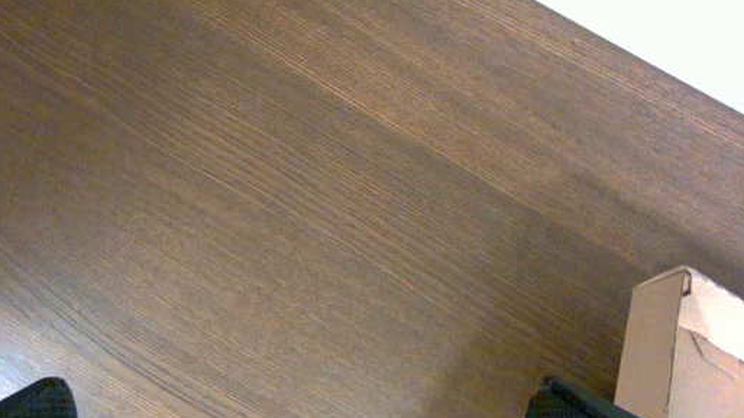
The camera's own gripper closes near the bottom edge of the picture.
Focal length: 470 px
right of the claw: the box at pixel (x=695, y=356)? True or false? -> True
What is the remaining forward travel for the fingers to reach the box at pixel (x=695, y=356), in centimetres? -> 18.0 cm
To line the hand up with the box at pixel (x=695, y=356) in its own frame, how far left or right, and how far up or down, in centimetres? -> Right: 26.5 cm / down: 14.4 cm
